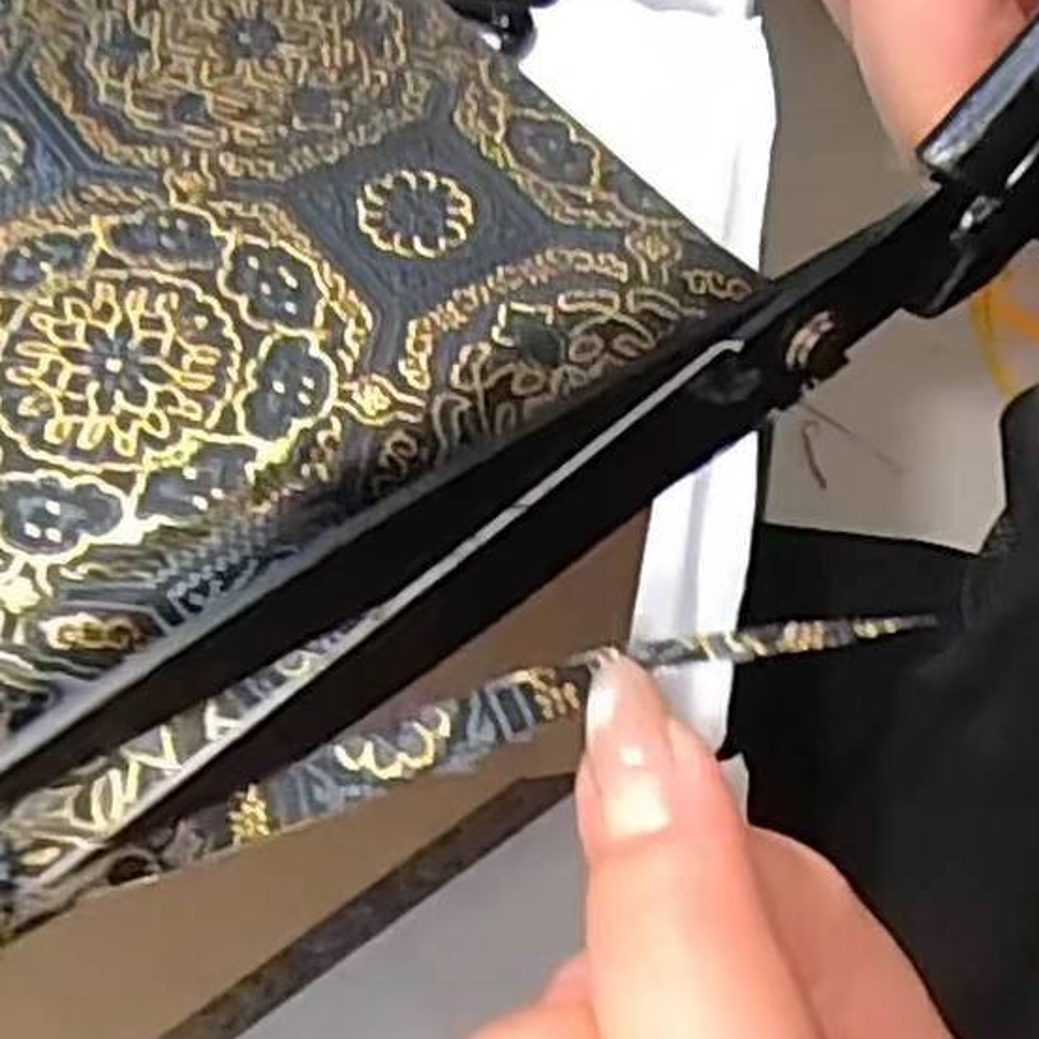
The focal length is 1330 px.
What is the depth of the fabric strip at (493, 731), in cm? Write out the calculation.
Opposite edges: (13, 916), (909, 620)
True span ~ 9.9 cm
Apparent span = sqrt((909 - 13)**2 + (916 - 620)**2) = 944 px
Distance = focal length * true span / apparent span = 1330 * 9.9 / 944 = 13.9 cm
